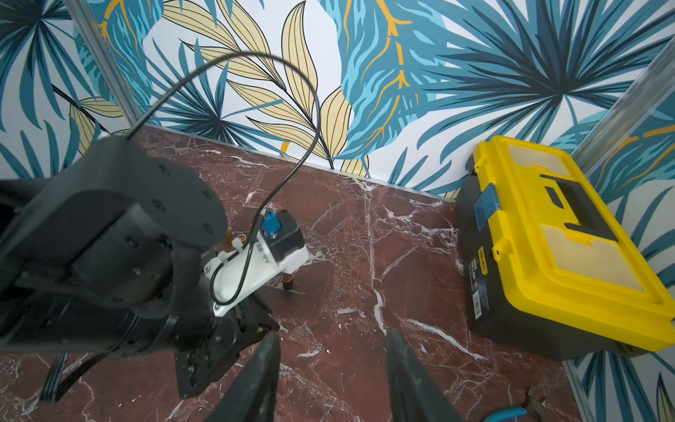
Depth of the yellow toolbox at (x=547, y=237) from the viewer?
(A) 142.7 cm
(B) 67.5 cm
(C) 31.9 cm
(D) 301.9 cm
C

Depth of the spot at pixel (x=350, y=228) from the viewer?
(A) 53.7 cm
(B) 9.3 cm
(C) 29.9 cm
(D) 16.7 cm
A

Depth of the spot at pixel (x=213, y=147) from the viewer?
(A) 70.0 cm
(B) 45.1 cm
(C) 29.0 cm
A

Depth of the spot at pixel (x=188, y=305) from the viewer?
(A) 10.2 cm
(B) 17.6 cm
B

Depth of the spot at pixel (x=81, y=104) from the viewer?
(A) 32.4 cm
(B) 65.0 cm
B

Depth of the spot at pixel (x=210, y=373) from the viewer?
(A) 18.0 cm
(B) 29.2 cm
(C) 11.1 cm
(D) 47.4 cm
A

